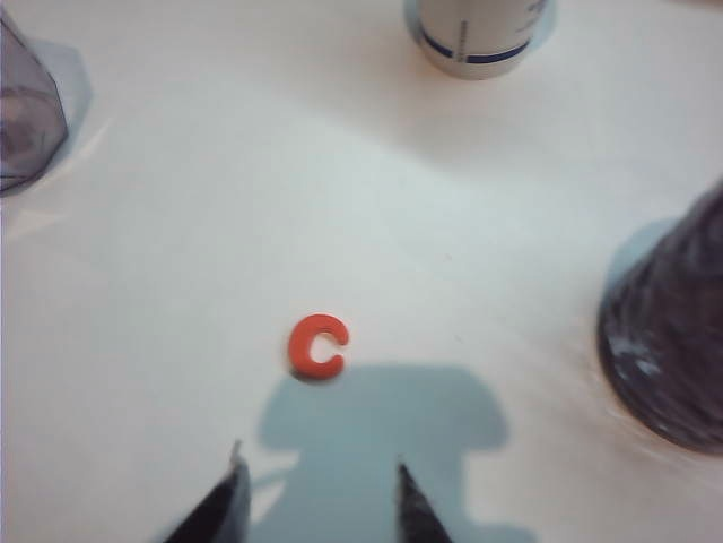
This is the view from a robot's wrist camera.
Need depth of the spot at pixel (218, 208) from the camera. Roughly is fine. 0.22 m or so.
Need depth of the spot at pixel (150, 180) from the camera. Roughly is fine. 0.23 m or so.
Need depth of the spot at pixel (307, 384) from the camera. Roughly is fine. 0.19 m or so.
Need depth of the spot at pixel (611, 503) from the camera. Roughly is fine. 0.17 m or so.
Need depth of the spot at pixel (496, 191) from the camera. Roughly is fine. 0.22 m or so.
